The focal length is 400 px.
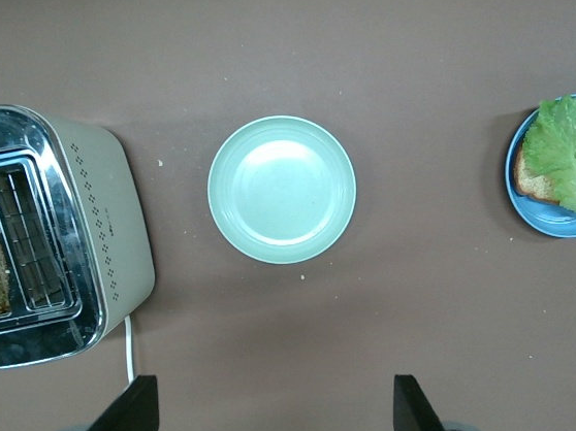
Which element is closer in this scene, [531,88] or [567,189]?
[567,189]

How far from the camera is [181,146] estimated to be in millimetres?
557

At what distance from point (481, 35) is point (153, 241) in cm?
53.7

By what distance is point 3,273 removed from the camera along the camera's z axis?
0.389m

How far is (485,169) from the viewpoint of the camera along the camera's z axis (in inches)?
22.21

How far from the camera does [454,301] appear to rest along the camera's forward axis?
583 millimetres

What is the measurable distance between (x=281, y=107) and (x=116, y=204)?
0.247 meters

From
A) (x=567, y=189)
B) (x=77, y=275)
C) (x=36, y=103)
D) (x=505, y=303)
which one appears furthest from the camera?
(x=505, y=303)

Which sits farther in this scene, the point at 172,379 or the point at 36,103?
the point at 172,379

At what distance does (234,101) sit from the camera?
1.809ft

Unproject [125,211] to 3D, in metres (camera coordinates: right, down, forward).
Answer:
(-0.198, -0.004, 0.495)

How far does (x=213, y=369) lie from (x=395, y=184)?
1.253ft

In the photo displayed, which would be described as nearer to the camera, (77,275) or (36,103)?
(77,275)

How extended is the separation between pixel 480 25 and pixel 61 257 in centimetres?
58.7

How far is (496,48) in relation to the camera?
548 millimetres

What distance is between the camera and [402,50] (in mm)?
547

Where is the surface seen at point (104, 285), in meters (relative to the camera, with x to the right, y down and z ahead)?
(-0.185, 0.071, 0.407)

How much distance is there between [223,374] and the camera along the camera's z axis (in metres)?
0.590

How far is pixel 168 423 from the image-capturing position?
0.597 m

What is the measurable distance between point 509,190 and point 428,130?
14.0 cm

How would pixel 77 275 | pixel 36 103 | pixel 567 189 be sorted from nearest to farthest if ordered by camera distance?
1. pixel 77 275
2. pixel 567 189
3. pixel 36 103

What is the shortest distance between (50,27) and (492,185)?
2.095 feet

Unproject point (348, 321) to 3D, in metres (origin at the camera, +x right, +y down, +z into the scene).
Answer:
(0.090, 0.157, 0.584)
